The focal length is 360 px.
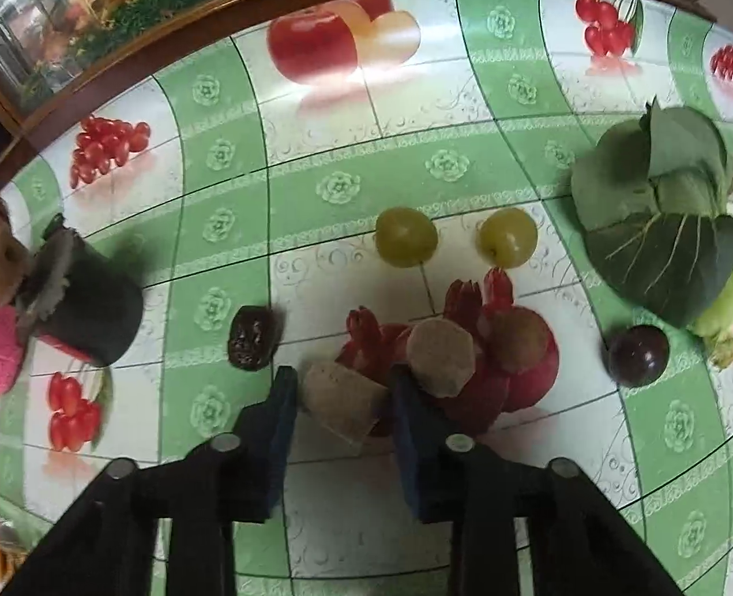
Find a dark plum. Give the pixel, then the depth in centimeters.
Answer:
(638,356), 9.9 centimeters

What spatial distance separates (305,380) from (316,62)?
0.570ft

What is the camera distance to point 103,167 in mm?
195

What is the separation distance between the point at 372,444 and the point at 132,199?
21.5 centimetres

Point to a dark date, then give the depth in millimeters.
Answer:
(255,338), 130 millimeters

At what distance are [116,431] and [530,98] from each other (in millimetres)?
295

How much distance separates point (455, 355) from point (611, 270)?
0.079 metres

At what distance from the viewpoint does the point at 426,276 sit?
5.69 inches

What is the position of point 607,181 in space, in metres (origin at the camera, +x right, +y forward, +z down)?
(0.104, 0.120, -0.048)

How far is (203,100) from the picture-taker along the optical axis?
0.181m

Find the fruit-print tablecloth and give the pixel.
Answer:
(344, 139)

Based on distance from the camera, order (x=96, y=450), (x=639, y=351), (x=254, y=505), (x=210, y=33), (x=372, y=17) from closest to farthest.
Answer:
(x=254, y=505), (x=639, y=351), (x=96, y=450), (x=372, y=17), (x=210, y=33)

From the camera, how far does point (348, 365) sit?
0.437 ft

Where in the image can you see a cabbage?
(661, 220)

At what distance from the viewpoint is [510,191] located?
0.516 feet

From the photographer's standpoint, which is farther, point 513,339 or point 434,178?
point 434,178

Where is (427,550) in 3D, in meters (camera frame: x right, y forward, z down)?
(0.023, 0.098, 0.086)

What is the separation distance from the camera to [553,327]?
0.126 m

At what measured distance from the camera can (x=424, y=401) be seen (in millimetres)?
99

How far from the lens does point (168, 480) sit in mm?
67

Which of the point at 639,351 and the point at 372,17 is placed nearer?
the point at 639,351
